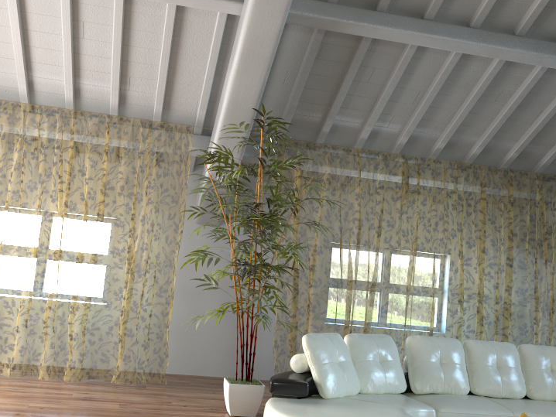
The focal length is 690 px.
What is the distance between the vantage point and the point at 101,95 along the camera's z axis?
6689 millimetres

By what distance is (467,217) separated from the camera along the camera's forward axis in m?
12.7

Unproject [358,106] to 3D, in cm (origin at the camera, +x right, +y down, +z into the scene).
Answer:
(80, -102, 685)

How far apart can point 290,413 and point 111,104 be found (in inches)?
154

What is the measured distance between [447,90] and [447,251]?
6224mm

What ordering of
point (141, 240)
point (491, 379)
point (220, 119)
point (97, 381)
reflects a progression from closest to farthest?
point (491, 379), point (220, 119), point (97, 381), point (141, 240)

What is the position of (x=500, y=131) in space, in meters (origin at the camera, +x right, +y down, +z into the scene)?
(2.35, -0.81, 7.22)

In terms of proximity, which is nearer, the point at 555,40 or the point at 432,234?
the point at 555,40

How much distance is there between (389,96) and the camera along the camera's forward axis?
261 inches

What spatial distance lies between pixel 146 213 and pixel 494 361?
840 centimetres

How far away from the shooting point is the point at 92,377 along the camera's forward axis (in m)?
12.9

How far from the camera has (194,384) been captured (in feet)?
22.7

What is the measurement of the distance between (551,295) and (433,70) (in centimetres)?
1063

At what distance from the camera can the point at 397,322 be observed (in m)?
12.1

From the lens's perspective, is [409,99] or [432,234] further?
[432,234]

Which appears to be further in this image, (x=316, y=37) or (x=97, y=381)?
(x=97, y=381)

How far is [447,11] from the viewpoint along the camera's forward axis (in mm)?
5801

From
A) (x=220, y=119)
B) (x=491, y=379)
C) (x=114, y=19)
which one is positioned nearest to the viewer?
(x=491, y=379)

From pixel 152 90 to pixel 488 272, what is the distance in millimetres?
8032

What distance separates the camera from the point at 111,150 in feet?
45.8

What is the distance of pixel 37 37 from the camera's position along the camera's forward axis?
19.8 feet

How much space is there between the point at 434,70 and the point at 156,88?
8.71 feet

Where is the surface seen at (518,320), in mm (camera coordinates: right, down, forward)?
(4334, 2021, 12440)
